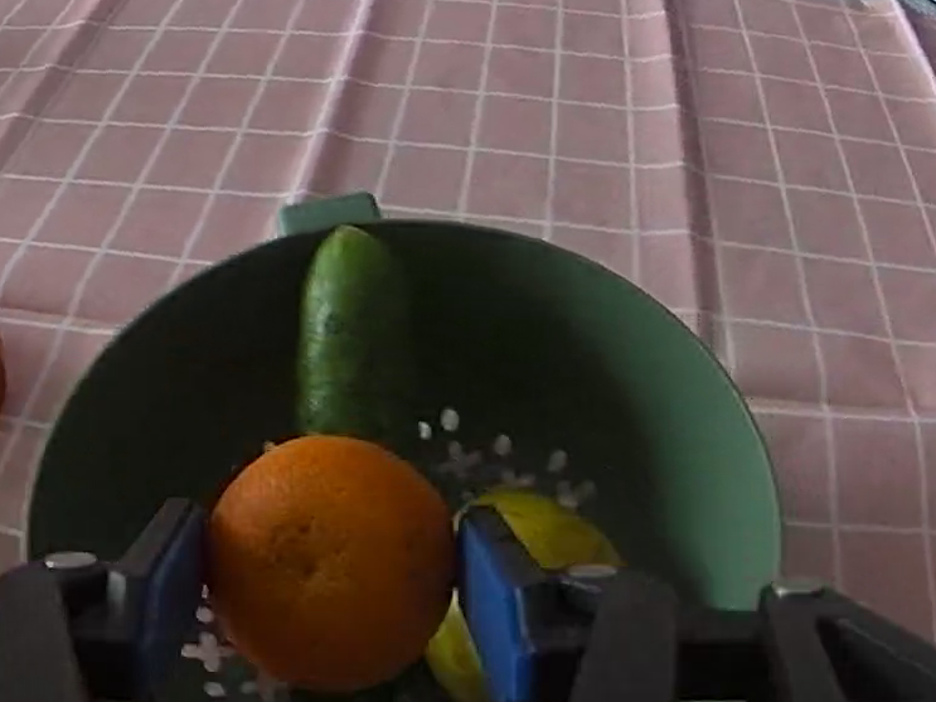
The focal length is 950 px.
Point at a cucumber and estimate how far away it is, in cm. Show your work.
Location: (358, 369)
Edge pixels: (300, 340), (411, 340)
Span in the image = 411 - 300 = 111 px
Physical span ≈ 3.3 cm
Distance from the camera = focal length × physical span / span in the image = 950 × 3.3 / 111 = 28.2 cm
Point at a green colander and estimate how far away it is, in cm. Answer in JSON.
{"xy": [561, 382], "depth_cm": 30.5}
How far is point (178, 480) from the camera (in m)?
0.300
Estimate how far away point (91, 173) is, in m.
0.462
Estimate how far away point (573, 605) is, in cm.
10.0
